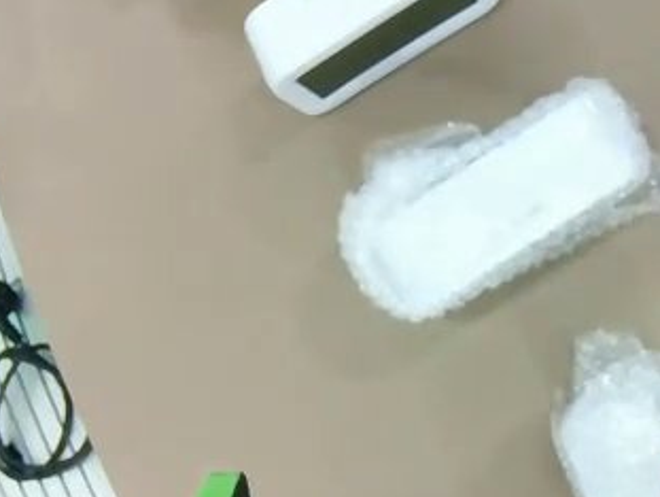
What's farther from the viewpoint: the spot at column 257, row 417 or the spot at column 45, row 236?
the spot at column 45, row 236

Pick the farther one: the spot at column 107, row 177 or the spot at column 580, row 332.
the spot at column 107, row 177

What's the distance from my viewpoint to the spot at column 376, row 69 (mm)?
~448 mm

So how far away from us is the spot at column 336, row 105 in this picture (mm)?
~471 mm

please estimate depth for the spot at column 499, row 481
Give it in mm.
~419 mm

